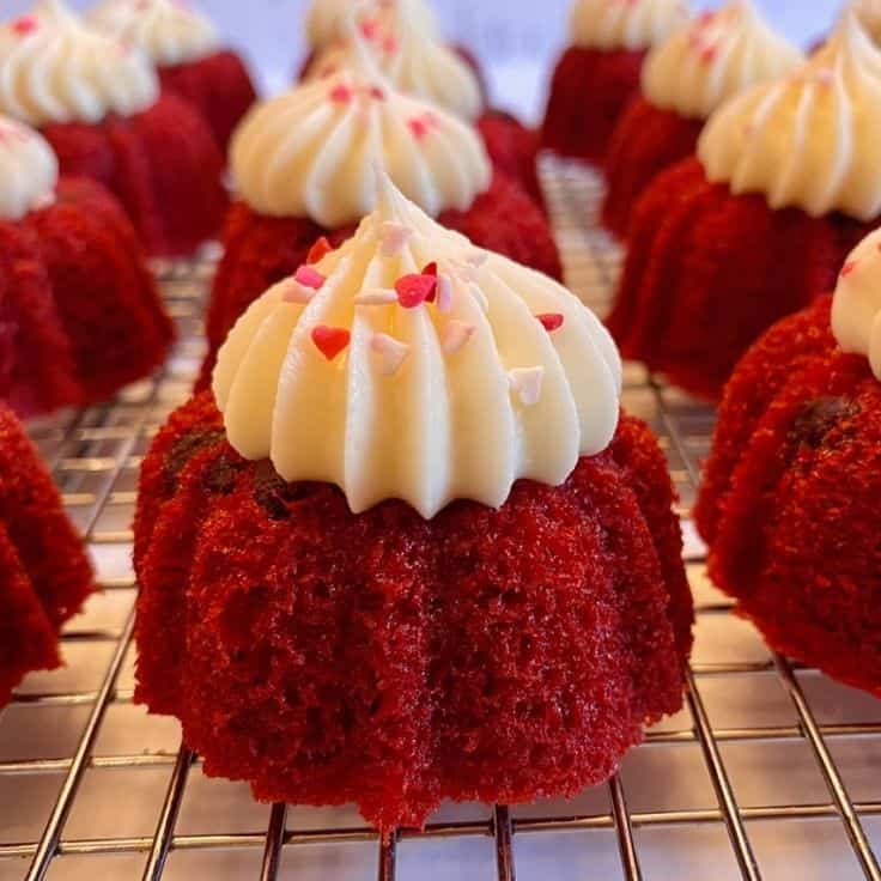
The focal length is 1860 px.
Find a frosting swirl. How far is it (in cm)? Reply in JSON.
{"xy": [418, 370], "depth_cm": 18.7}
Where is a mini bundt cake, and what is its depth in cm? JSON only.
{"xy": [408, 538], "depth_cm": 18.9}
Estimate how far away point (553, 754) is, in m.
0.191
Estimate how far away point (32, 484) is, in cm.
22.1
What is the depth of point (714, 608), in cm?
23.3
